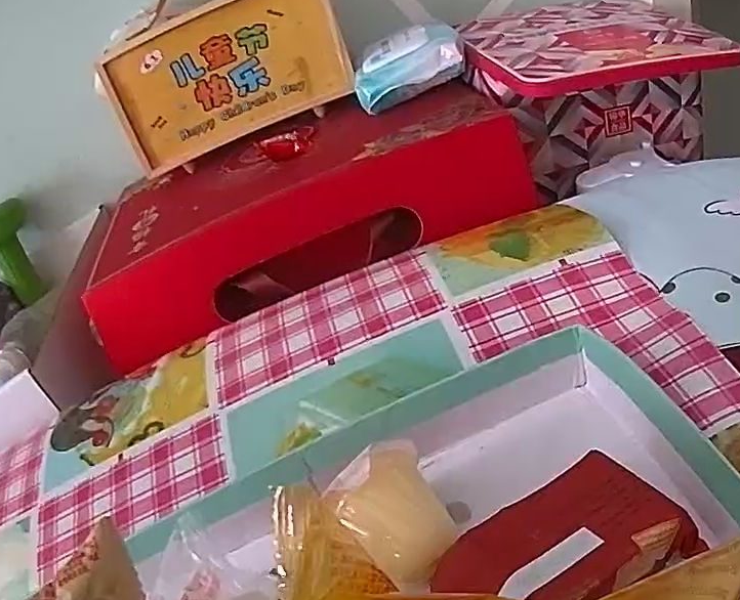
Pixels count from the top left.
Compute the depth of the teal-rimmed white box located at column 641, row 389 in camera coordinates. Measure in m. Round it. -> 0.21 m.
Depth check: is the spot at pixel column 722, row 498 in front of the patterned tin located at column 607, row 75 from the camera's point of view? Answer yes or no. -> Yes.
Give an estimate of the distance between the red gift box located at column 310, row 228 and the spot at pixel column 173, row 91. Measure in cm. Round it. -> 21 cm.
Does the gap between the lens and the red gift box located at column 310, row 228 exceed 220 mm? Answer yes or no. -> Yes.
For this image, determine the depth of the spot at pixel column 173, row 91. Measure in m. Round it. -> 0.53 m.
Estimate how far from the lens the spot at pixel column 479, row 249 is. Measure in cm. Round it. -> 34 cm.
